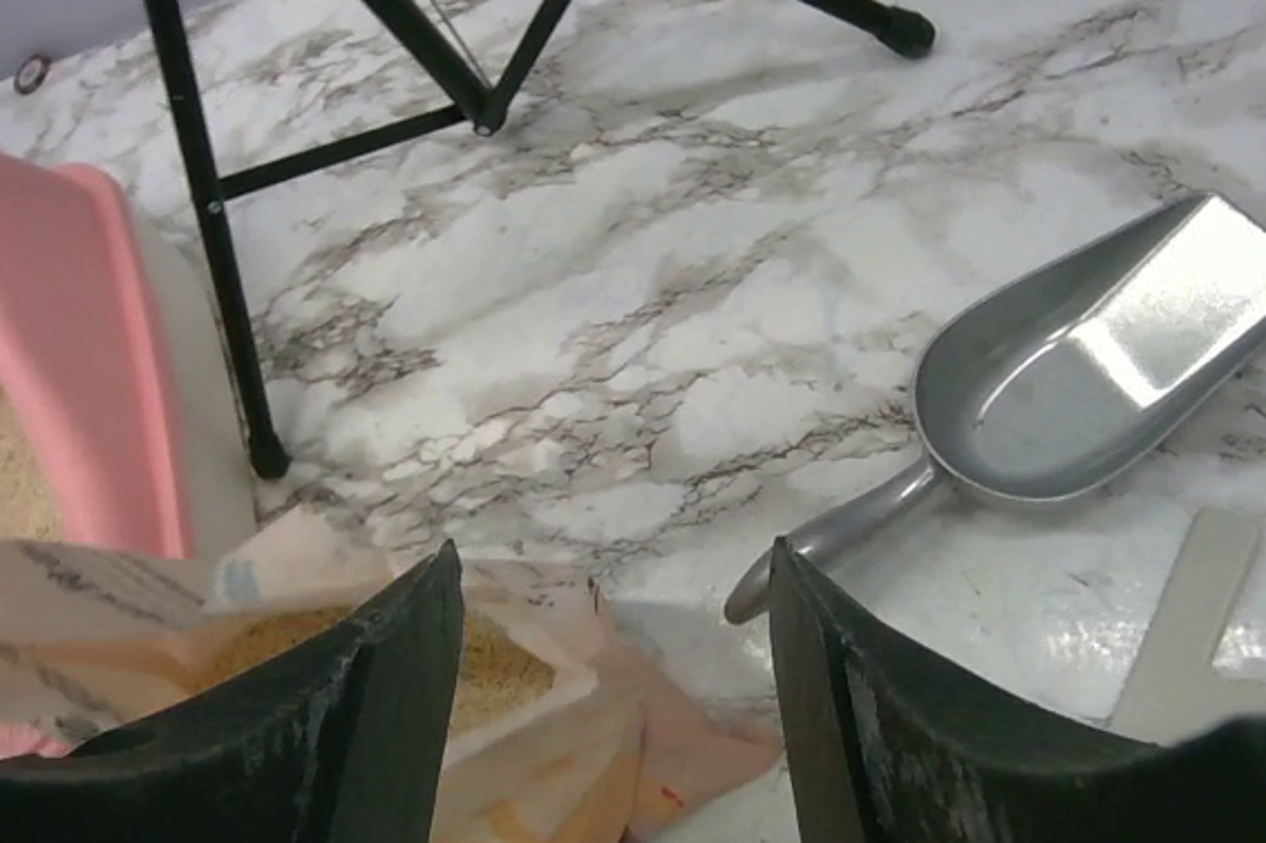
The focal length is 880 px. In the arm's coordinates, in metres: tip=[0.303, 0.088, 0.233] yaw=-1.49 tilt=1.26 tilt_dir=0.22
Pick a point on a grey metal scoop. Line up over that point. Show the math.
Grey metal scoop: pixel (1063, 374)
Going straight down, the gripper lands at: (857, 693)
Error right in the picture ~ 0.093 m
Error up in the picture ~ 0.117 m
Picture right, in the arm's axes = (cos(yaw), sin(yaw)) = (cos(-1.49), sin(-1.49)) = (0.081, -0.997)
Picture up, in the arm's axes = (-sin(yaw), cos(yaw)) = (0.997, 0.081)
Move = error right * picture right + error up * picture up = 0.093 * (0.081, -0.997) + 0.117 * (0.997, 0.081) = (0.124, -0.083) m
Goal = tip + move = (0.303, 0.088) + (0.124, -0.083) = (0.427, 0.005) m
Length of the move = sqrt(0.124**2 + (-0.083)**2) = 0.149 m
Lined up already (within 0.02 m)? 0.149 >= 0.02, so no
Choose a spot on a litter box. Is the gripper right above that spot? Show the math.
Litter box: pixel (86, 428)
Going straight down, the gripper lands at: (857, 693)
Error right in the picture ~ -0.309 m
Error up in the picture ~ 0.117 m
Picture right, in the arm's axes = (cos(yaw), sin(yaw)) = (cos(-1.49), sin(-1.49)) = (0.081, -0.997)
Picture up, in the arm's axes = (-sin(yaw), cos(yaw)) = (0.997, 0.081)
Move = error right * picture right + error up * picture up = -0.309 * (0.081, -0.997) + 0.117 * (0.997, 0.081) = (0.092, 0.318) m
Goal = tip + move = (0.303, 0.088) + (0.092, 0.318) = (0.395, 0.406) m
Length of the move = sqrt(0.092**2 + 0.318**2) = 0.331 m
Lined up (within 0.02 m)? 0.331 >= 0.02, so no
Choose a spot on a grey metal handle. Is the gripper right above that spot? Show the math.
Grey metal handle: pixel (826, 540)
Going straight down, the gripper lands at: (857, 693)
Error right in the picture ~ 0.002 m
Error up in the picture ~ 0.049 m
Picture right, in the arm's axes = (cos(yaw), sin(yaw)) = (cos(-1.49), sin(-1.49)) = (0.081, -0.997)
Picture up, in the arm's axes = (-sin(yaw), cos(yaw)) = (0.997, 0.081)
Move = error right * picture right + error up * picture up = 0.002 * (0.081, -0.997) + 0.049 * (0.997, 0.081) = (0.049, 0.002) m
Goal = tip + move = (0.303, 0.088) + (0.049, 0.002) = (0.352, 0.090) m
Length of the move = sqrt(0.049**2 + 0.002**2) = 0.049 m
Lined up (within 0.02 m)? 0.049 >= 0.02, so no
